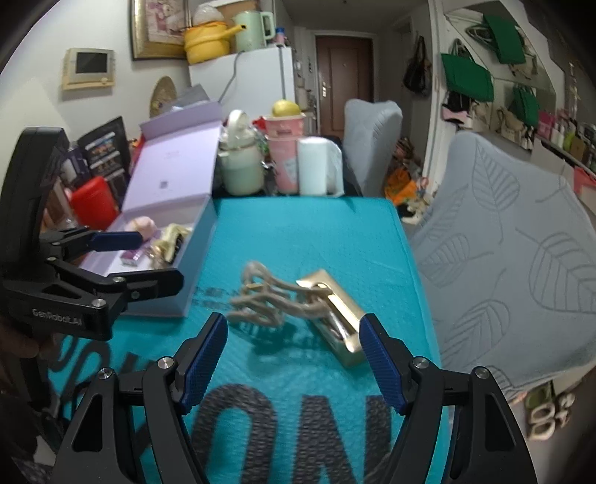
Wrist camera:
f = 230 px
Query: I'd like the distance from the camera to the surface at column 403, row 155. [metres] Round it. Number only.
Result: 2.00
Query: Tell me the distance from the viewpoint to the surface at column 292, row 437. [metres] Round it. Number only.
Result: 0.16
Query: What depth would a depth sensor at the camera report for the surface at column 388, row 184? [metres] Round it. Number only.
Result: 1.87
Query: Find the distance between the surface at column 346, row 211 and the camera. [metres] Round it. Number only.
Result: 0.41
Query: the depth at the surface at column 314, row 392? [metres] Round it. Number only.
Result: 0.19
